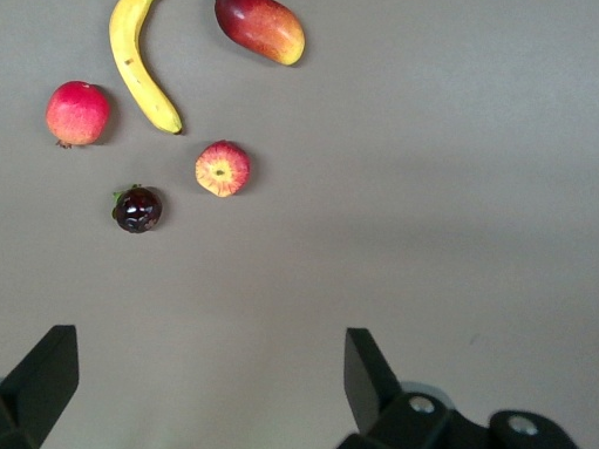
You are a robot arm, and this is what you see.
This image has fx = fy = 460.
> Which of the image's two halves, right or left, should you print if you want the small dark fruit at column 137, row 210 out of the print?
right
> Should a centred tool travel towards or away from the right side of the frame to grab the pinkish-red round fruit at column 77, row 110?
away from
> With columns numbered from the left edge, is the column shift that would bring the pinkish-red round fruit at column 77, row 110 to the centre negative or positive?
positive
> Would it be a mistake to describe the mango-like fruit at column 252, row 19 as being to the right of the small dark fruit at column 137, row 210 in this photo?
no
